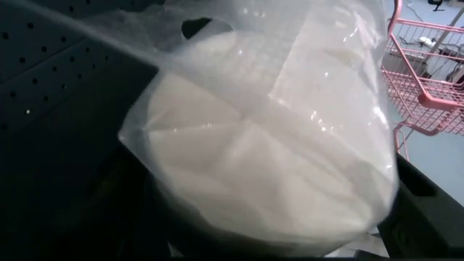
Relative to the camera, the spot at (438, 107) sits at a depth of 23.4 in.
